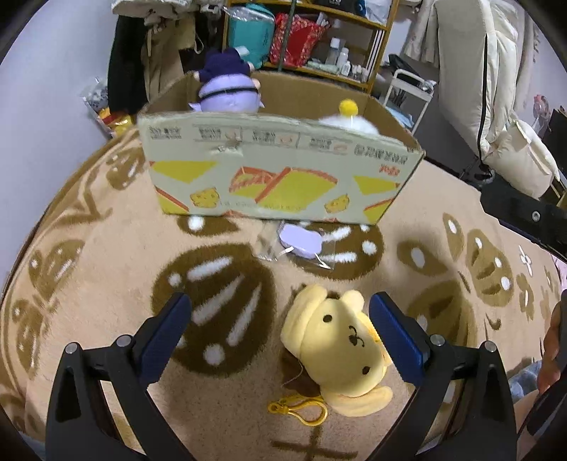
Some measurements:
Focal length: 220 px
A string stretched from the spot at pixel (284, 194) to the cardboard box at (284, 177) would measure twenty millimetres.
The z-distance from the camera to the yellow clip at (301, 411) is one hundred twenty-eight millimetres.
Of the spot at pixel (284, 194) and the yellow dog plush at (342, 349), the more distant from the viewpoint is the spot at pixel (284, 194).
